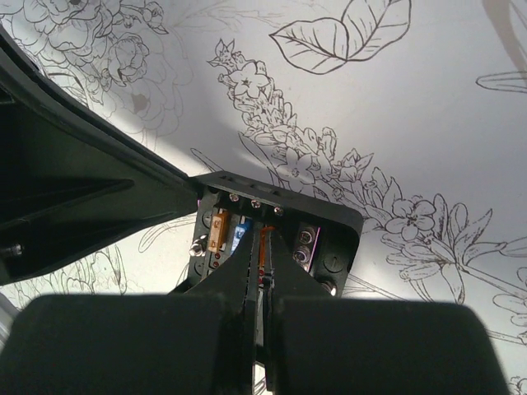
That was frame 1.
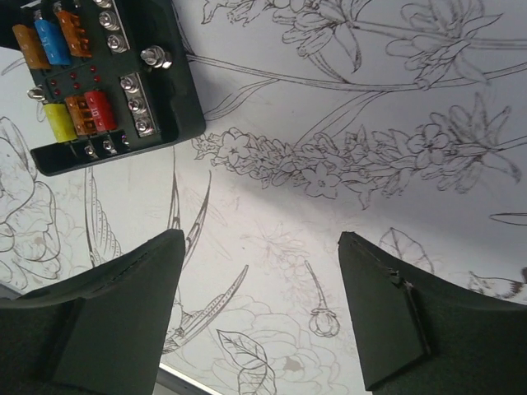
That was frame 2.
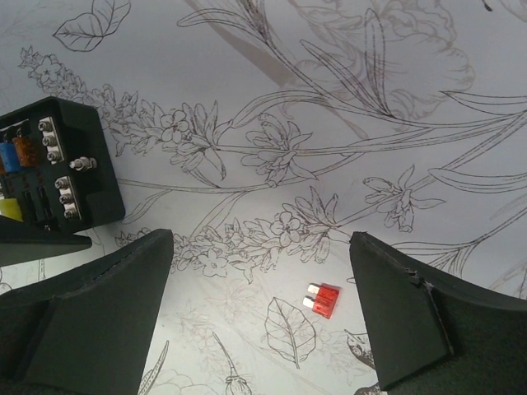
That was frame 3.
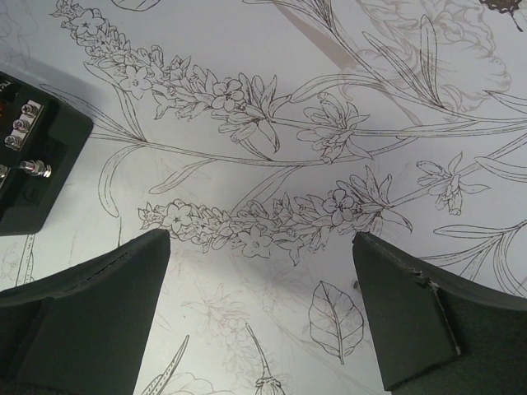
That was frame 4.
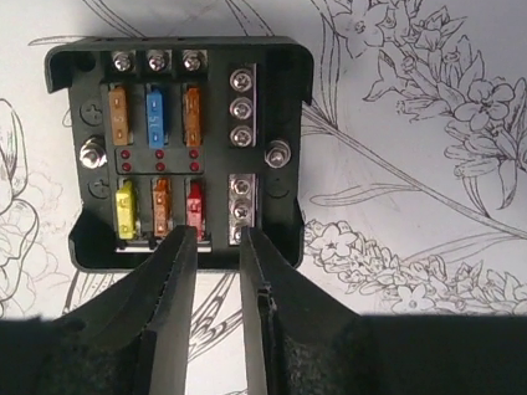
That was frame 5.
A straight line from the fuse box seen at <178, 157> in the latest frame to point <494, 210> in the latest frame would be 14.2 centimetres long.
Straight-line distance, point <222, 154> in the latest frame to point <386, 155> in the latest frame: 7.4 centimetres.
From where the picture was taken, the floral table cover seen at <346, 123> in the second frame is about 16.6 centimetres away.
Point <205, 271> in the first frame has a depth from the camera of 17.1 centimetres.
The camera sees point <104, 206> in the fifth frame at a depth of 18.8 centimetres.
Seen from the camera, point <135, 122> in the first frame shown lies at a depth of 20.1 centimetres.
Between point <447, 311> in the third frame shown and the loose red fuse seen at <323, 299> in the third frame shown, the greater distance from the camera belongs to the loose red fuse seen at <323, 299> in the third frame shown.
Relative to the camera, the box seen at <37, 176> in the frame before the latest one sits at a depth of 19.0 centimetres.
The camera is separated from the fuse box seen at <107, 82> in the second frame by 15.7 centimetres.
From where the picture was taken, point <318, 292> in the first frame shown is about 7.9 centimetres away.
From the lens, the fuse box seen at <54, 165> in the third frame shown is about 21.0 centimetres away.
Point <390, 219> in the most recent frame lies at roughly 22.1 centimetres from the camera.
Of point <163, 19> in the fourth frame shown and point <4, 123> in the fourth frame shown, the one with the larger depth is point <163, 19> in the fourth frame shown.
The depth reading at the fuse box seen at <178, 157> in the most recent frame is 17.6 centimetres.
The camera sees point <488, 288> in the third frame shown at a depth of 18.6 centimetres.
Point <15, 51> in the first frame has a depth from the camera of 11.4 centimetres.
